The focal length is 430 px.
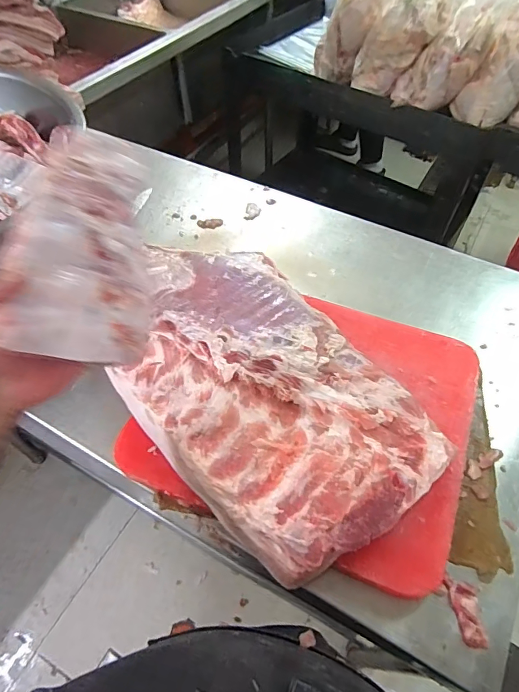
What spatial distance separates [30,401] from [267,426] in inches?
9.51

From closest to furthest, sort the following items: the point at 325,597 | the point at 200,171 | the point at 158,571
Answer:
the point at 325,597 → the point at 200,171 → the point at 158,571

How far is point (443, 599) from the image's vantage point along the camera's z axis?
43.8 centimetres

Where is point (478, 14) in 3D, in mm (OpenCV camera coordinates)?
(547, -828, 1046)

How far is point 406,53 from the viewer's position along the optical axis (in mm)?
1160

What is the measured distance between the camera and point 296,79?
54.60 inches

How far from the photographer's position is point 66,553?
133.0 cm

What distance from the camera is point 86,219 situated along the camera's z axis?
0.395 m

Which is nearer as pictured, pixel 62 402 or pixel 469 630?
pixel 469 630

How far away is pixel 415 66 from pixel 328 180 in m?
0.992

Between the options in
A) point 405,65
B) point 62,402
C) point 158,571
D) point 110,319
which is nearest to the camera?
point 110,319

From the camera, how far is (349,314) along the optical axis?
0.632 meters

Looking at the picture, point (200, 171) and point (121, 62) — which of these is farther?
point (121, 62)

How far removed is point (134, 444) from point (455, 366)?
42.3 cm

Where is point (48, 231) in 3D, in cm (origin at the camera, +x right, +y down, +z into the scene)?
(-17.7, -9.7, 37.2)

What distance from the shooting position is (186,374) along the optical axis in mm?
544

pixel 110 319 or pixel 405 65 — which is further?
pixel 405 65

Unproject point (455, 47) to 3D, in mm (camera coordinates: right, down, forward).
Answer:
(504, -768, 1078)

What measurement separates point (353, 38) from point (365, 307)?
3.343 ft

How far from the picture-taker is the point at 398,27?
1.135 meters

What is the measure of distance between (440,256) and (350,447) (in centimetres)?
43.4

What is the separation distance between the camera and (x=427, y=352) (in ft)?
1.907

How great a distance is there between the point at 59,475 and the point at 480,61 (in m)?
1.703
